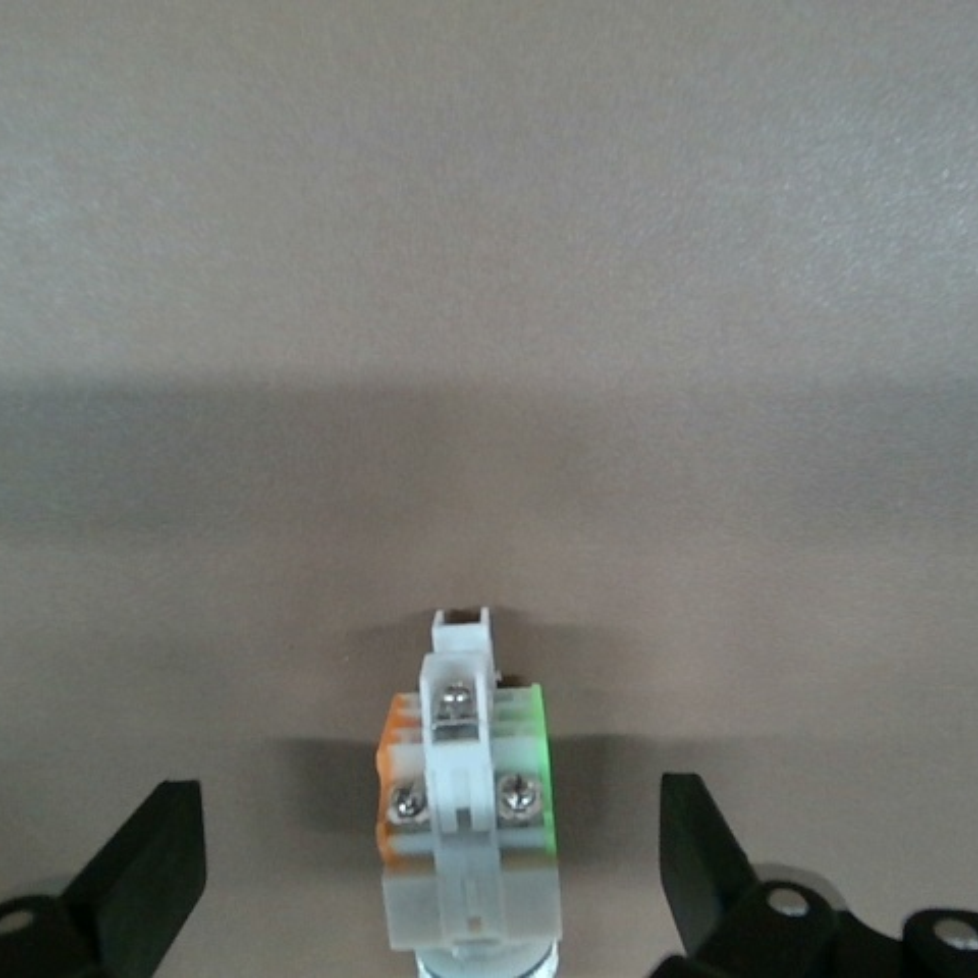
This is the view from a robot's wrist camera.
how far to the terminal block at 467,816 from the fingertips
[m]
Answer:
around 0.035 m
